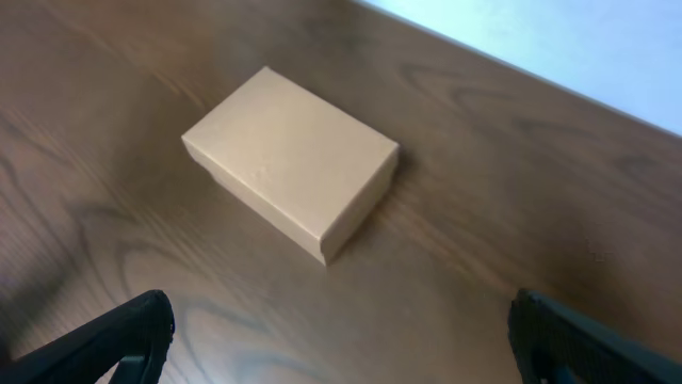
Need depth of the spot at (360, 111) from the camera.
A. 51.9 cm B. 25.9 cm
A. 51.9 cm
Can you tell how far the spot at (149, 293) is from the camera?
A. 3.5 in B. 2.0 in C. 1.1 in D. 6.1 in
A. 3.5 in
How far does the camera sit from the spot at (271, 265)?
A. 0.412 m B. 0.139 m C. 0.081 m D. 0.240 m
A. 0.412 m
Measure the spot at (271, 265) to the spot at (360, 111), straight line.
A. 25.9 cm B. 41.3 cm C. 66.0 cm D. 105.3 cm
A. 25.9 cm
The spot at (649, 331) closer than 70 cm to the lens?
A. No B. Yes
B. Yes
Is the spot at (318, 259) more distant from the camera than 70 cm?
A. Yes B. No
B. No
